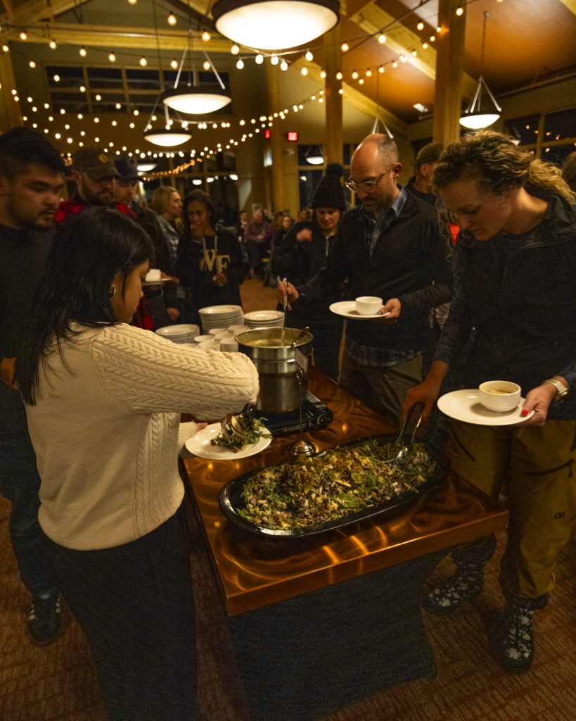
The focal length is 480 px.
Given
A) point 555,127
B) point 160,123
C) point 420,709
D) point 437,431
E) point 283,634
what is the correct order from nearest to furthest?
1. point 283,634
2. point 420,709
3. point 437,431
4. point 555,127
5. point 160,123

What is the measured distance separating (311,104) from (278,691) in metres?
14.6

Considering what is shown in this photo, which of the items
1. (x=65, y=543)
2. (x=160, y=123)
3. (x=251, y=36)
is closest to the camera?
(x=65, y=543)

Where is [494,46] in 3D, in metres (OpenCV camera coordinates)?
(3.58, -5.44, 8.25)

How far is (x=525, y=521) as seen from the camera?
5.21 ft

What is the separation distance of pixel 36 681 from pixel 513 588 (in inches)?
67.7

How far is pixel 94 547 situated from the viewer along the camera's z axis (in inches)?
42.3

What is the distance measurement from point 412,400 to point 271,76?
13496mm

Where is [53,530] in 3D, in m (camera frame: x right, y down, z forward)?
(-0.55, 0.40, 1.11)

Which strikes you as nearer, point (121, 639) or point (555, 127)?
point (121, 639)

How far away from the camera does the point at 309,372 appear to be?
6.97 feet

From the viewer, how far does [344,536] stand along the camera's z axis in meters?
1.08

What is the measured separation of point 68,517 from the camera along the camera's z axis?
42.4 inches

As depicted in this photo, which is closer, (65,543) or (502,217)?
(65,543)

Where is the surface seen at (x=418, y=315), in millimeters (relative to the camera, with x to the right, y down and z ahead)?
(568, -198, 2078)

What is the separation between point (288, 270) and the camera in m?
3.34

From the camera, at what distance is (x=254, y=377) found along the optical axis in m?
1.12

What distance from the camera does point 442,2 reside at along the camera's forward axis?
6.27 metres

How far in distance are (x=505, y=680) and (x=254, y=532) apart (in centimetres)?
121

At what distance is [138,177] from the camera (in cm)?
361

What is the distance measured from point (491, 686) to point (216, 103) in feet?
15.2

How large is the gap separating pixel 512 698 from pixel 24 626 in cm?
185
